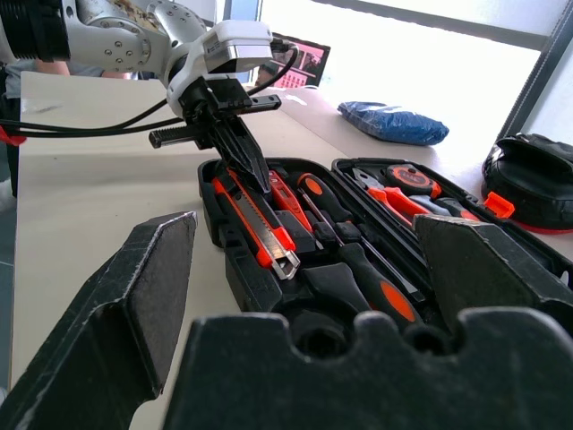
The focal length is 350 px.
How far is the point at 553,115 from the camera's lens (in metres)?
0.695

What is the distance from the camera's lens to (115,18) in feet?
0.926

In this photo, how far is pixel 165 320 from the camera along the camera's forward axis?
0.235 feet

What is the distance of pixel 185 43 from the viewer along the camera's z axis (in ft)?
0.983

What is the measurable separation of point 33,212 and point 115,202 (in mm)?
60

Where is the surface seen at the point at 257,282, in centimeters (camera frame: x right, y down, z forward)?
(-1.5, 4.3, 21.9)

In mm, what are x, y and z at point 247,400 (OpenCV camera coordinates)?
(-4, 23, 43)

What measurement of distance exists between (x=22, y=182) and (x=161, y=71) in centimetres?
15.6

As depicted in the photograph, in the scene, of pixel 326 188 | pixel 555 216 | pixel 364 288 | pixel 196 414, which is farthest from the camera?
pixel 555 216

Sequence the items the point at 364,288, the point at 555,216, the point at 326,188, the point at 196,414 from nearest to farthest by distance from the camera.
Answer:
the point at 196,414 < the point at 364,288 < the point at 326,188 < the point at 555,216

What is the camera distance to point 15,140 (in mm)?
331

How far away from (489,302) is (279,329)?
44 mm

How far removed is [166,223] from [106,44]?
0.274m

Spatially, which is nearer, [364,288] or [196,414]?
[196,414]

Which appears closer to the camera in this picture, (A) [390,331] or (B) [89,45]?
(A) [390,331]

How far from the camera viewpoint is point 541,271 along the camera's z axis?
2.46 inches

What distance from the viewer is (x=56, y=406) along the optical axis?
0.051 meters

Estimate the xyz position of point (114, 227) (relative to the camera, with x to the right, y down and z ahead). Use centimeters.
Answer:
(-13.3, 1.2, 27.9)

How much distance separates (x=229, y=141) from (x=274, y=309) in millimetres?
143

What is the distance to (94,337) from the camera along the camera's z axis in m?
0.055

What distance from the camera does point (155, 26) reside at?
0.984ft

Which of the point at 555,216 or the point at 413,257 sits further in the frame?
the point at 555,216
